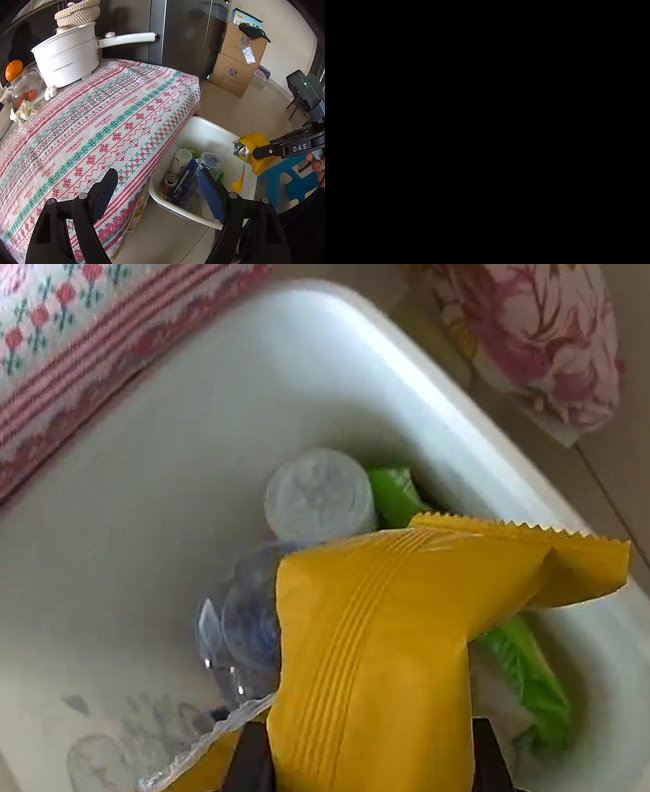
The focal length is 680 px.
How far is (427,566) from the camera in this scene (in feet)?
0.345

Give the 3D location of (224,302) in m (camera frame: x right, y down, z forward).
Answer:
(-0.035, -0.078, 0.230)

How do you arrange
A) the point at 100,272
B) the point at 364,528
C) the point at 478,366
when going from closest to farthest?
1. the point at 100,272
2. the point at 364,528
3. the point at 478,366

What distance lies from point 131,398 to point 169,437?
0.110 feet

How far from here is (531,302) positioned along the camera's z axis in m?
0.300

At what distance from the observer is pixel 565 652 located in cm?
30.5

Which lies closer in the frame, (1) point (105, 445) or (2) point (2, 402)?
(2) point (2, 402)

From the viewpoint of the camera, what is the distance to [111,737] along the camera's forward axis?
0.317 m

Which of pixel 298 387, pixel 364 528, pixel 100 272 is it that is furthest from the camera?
pixel 364 528

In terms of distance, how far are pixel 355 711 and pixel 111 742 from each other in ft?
0.852

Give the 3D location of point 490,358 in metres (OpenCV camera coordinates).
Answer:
(0.087, -0.090, 0.350)

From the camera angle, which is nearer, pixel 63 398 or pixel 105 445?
pixel 63 398

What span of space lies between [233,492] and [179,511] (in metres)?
0.031

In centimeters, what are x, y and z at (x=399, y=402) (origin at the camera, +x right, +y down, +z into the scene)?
(2.9, -4.9, 26.6)

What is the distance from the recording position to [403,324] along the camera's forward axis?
36.5 centimetres

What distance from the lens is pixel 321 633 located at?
0.098 meters

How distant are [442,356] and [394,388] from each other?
14.3 cm

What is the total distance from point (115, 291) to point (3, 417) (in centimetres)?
5.5

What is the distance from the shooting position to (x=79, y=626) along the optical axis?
32.6cm

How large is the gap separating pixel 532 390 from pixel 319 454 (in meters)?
0.122

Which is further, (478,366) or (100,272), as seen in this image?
(478,366)

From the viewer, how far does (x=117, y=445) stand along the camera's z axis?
26.1 centimetres

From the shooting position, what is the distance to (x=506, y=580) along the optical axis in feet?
0.340
